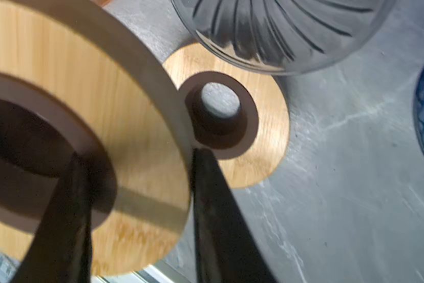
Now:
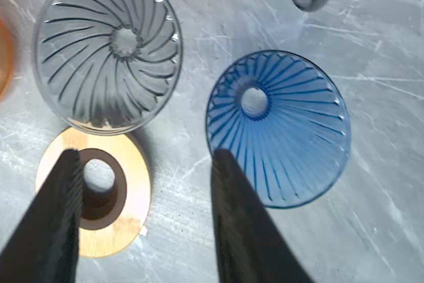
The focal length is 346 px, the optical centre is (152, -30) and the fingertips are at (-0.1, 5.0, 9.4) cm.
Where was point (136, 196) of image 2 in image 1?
[270, 136]
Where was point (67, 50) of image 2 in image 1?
out of view
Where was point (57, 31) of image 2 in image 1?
out of view
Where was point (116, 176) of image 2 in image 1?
[242, 106]
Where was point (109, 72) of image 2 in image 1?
out of view
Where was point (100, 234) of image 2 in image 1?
[220, 164]
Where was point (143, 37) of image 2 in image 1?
out of view
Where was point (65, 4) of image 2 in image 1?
out of view
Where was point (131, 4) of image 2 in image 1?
out of view
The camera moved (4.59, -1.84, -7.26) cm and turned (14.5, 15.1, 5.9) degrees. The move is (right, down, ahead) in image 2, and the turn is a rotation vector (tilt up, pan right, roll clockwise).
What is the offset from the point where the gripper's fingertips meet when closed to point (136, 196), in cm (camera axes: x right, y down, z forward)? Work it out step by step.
Same point in image 1: (270, 136)
Lens distortion: small
With the camera's turn undone = (270, 136) rotated by (-14.5, -15.1, -5.9) degrees = (208, 235)
Parallax in x = 208 − 136 = 72 px
Pixels from centre = 208 − 152 = 56 px
Depth = (focal length × move right − pixels from centre × move ahead) / parallax = (346 × 4.59 − 56 × (-7.26)) / 72 = (1588.14 − (-406.56)) / 72 = 1994.7 / 72 = 27.7 cm
Right of the camera ≈ -1.2 cm
Down from the camera ≈ 17.0 cm
From the fingertips = (right, down, depth) − fingertips = (-1.2, 17.0, 27.7) − (-0.1, 5.0, 9.4) = (-1.1, 12.0, 18.3) cm
Is that point where the fingertips would close? no
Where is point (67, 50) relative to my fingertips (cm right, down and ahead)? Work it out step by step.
Same point in image 1: out of view, so can't triangulate
Depth by eye ≈ 27.1 cm
Right of the camera ≈ -6.6 cm
Down from the camera ≈ 5.9 cm
From the fingertips = (right, down, depth) − fingertips = (-6.6, 5.9, 27.1) − (-0.1, 5.0, 9.4) = (-6.5, 0.9, 17.7) cm
Is that point where the fingertips would close? no
